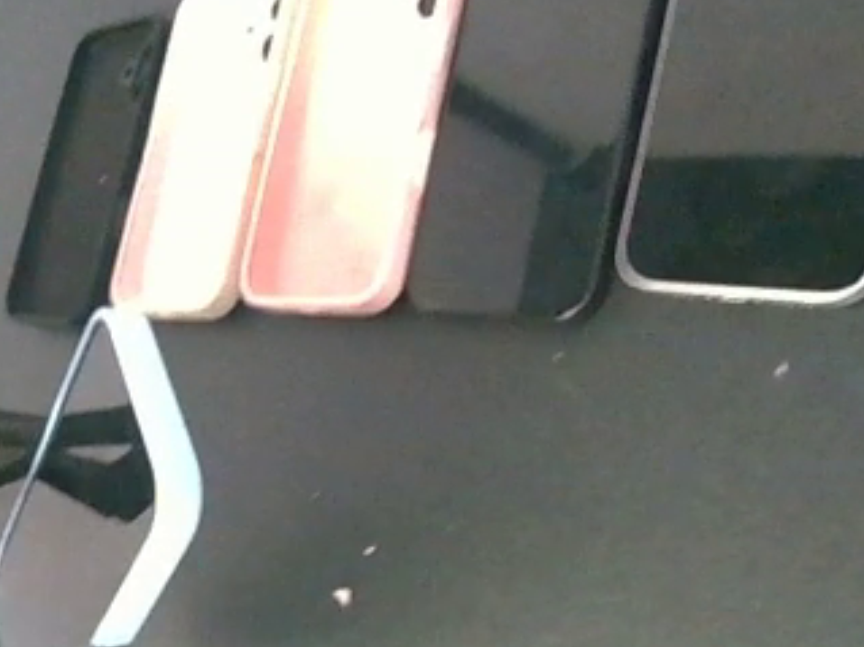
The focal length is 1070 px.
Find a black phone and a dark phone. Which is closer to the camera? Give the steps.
Black phone: pixel (794, 41), depth: about 27.7 cm
Dark phone: pixel (60, 277), depth: about 49.1 cm
Depths: 27.7 < 49.1
Answer: black phone
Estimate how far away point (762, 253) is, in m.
0.27
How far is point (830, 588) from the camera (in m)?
0.24
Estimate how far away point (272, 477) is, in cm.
37.6
